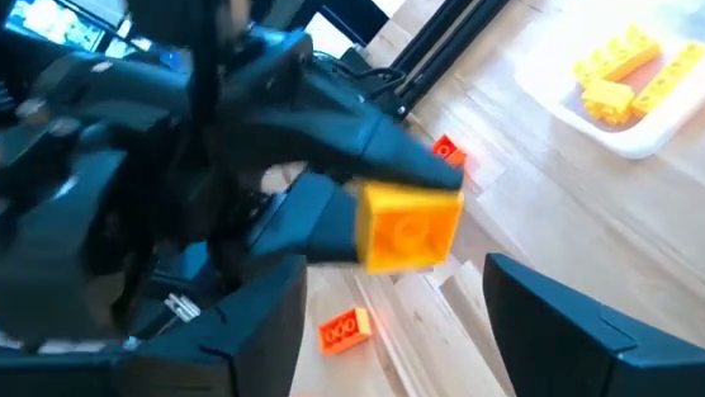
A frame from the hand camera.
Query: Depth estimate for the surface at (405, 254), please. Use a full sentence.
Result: The surface at (405, 254) lies at roughly 15.4 centimetres from the camera.
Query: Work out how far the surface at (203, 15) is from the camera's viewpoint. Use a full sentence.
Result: The distance between the lens and the surface at (203, 15) is 11.6 centimetres.
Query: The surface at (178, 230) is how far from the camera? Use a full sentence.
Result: In this image, the depth of the surface at (178, 230) is roughly 15.4 centimetres.
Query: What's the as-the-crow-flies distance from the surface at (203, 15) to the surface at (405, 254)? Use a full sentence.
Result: The distance separating the surface at (203, 15) and the surface at (405, 254) is roughly 10.2 centimetres.
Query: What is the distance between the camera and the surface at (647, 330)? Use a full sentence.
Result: Measured from the camera, the surface at (647, 330) is 6.6 centimetres away.
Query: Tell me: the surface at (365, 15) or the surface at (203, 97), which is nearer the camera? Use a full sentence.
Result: Of the surface at (365, 15) and the surface at (203, 97), the one in front from the camera's view is the surface at (203, 97).
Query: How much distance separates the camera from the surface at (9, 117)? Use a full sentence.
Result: The surface at (9, 117) lies at roughly 14.9 centimetres from the camera.
